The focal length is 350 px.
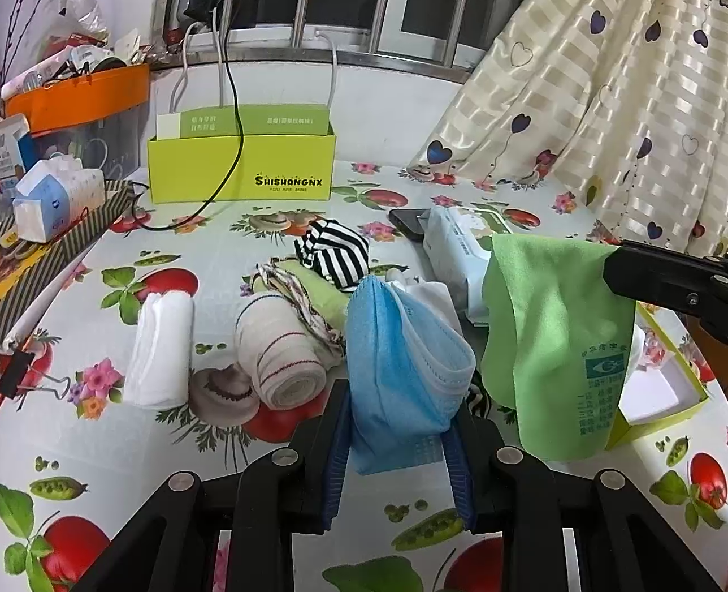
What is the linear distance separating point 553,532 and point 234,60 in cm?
71.5

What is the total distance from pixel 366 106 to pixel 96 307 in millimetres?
541

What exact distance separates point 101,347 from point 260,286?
0.506 feet

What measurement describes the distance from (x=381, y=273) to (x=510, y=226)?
28.7 cm

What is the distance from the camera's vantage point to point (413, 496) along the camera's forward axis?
18.0cm

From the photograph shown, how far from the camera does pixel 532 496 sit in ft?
0.195

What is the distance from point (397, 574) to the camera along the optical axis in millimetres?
140

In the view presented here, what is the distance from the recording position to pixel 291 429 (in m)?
0.208

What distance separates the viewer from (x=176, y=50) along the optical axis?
1.495 ft

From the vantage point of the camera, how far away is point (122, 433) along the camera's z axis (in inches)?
7.04

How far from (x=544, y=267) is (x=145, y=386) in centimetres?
24.4

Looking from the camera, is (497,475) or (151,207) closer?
(497,475)

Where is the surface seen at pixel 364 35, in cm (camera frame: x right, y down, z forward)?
(-1.2, -54.4, 57.9)

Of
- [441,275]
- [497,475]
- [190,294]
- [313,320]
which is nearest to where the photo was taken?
[497,475]

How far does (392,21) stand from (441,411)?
2.376 ft

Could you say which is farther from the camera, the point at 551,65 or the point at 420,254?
the point at 551,65

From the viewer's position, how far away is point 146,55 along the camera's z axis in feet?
1.365

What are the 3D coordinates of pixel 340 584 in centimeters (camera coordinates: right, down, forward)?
(-1.6, 14.8, 13.3)

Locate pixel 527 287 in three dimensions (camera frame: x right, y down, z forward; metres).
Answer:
(0.074, -0.004, 0.146)

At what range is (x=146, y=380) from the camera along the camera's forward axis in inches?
7.68

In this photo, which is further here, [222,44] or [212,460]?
[222,44]

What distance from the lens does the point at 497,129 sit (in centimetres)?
55.8

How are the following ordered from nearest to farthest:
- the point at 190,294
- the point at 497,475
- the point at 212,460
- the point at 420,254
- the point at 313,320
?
1. the point at 497,475
2. the point at 212,460
3. the point at 313,320
4. the point at 190,294
5. the point at 420,254
